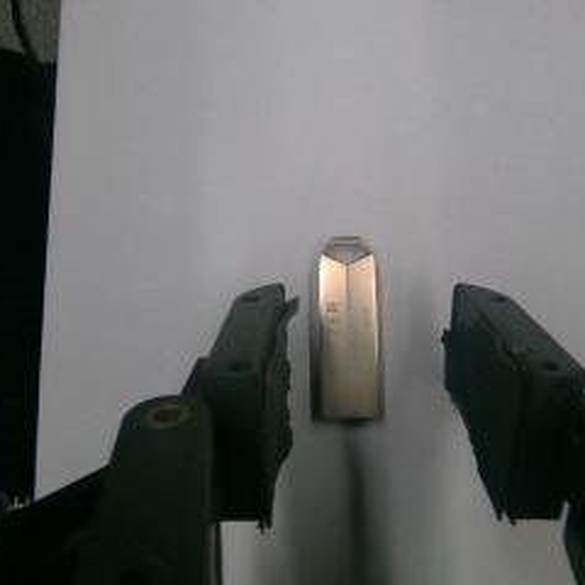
<question>What width must the gripper clear to close on the small silver metal USB stick, in millimetres?</question>
<answer>15 mm</answer>
<question>what length is the small silver metal USB stick
Report lengths in millimetres.</question>
<answer>39 mm</answer>
<question>The small silver metal USB stick — depth, in millimetres?</question>
<answer>111 mm</answer>
